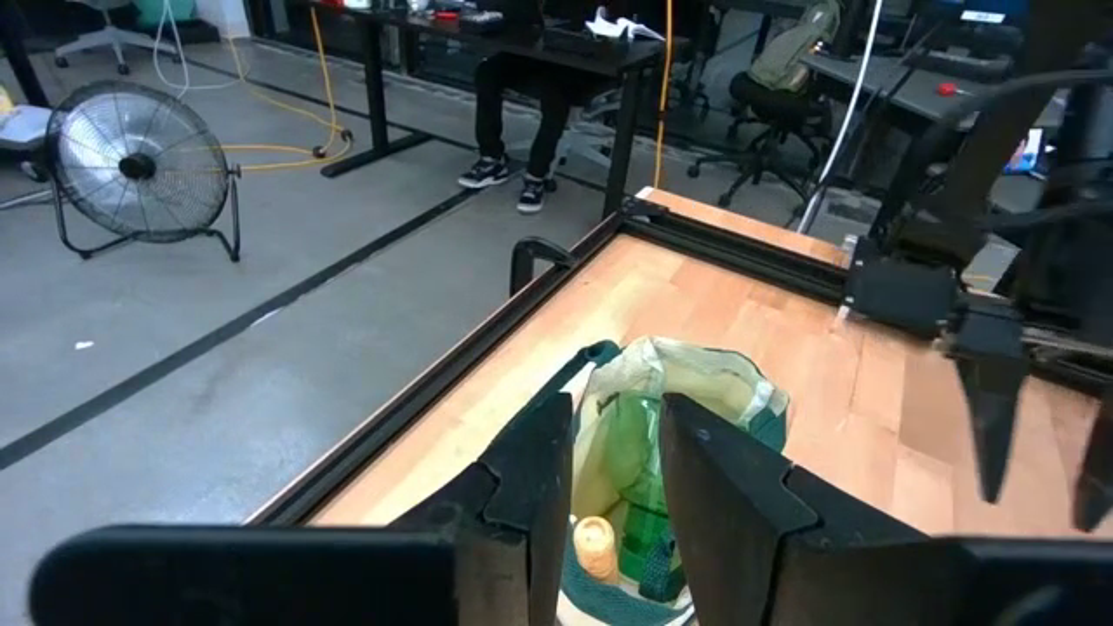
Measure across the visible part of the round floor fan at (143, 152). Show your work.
True size ≈ 53.7 cm
Edge pixels: (141, 240), (145, 87)
Size in the image = √((145 − 141)² + (240 − 87)²) = 153 px
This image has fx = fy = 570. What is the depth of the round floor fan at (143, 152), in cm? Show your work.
Distance = focal length × true size / size in the image = 570 × 53.7 / 153 = 200.1 cm
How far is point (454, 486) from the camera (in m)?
0.07
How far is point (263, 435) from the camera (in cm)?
151.9
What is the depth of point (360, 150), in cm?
315.4
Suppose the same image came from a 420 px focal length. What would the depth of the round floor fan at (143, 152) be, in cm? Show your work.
Distance = focal length × true size / size in the image = 420 × 53.7 / 153 = 147.4 cm
